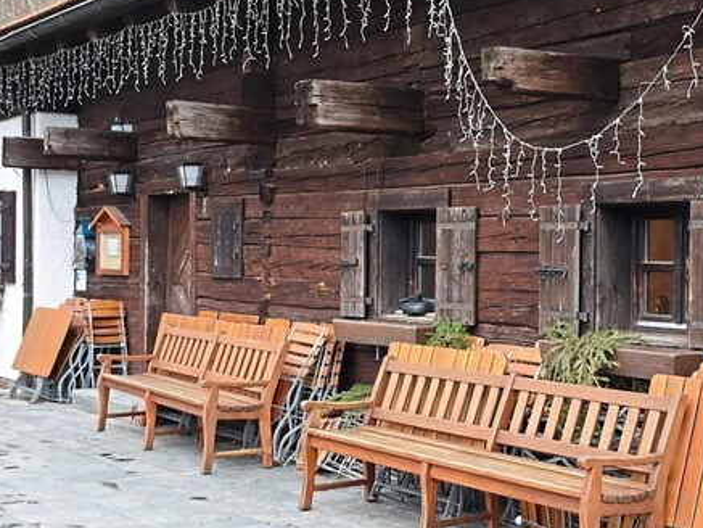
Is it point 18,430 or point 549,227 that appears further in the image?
point 18,430

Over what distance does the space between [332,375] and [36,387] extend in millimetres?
4663

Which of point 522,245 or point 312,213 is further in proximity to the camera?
point 312,213

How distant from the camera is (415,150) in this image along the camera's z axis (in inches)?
347

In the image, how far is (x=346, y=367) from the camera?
9546mm

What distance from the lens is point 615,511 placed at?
5.53 m

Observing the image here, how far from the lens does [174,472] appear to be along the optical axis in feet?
28.5

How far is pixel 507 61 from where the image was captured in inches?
259

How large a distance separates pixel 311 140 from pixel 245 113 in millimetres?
570

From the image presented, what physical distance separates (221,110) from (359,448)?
3.80 metres

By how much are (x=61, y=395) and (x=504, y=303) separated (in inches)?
248

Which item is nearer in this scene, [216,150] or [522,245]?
[522,245]

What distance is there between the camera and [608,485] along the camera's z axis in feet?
18.7

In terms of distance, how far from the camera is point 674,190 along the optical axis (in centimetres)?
664

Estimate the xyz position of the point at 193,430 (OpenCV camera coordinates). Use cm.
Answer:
(-117, 124, 1007)

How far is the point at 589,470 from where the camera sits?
17.7 feet

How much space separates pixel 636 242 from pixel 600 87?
88 cm

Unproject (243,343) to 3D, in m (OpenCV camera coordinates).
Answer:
(-0.76, 0.57, 9.54)

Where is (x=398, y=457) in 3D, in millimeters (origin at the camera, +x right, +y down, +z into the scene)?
(233, 966, 6625)

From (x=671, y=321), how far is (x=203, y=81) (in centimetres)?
569

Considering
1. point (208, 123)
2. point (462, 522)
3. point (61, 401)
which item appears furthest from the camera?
point (61, 401)

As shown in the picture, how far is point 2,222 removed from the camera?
14476 mm

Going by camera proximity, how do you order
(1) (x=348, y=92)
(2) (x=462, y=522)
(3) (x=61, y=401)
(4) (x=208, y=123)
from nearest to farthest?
(2) (x=462, y=522)
(1) (x=348, y=92)
(4) (x=208, y=123)
(3) (x=61, y=401)
